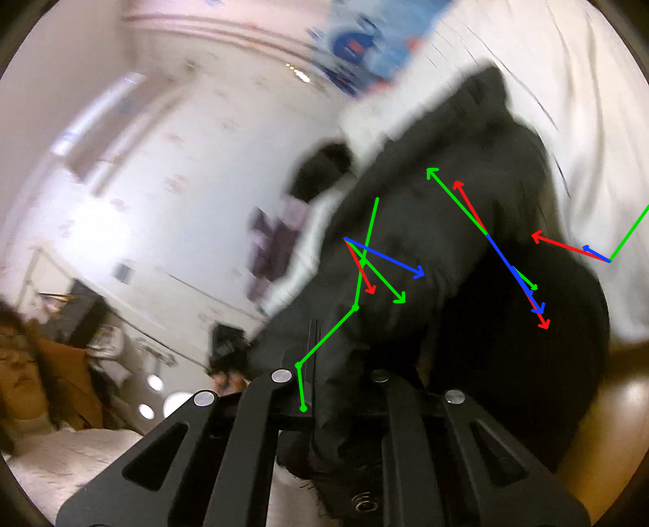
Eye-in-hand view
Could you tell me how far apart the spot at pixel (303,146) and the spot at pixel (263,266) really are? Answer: Roughly 99.7 cm.
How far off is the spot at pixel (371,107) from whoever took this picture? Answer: About 108.2 cm.
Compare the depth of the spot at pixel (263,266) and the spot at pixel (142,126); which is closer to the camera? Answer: The spot at pixel (263,266) is nearer the lens.
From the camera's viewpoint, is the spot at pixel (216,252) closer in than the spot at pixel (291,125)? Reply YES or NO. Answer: YES
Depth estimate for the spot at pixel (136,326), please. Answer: I'd estimate 90.1 cm.
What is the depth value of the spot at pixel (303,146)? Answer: The spot at pixel (303,146) sits about 150.4 cm away.
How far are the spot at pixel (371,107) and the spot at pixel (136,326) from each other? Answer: Best guess: 156.3 cm.
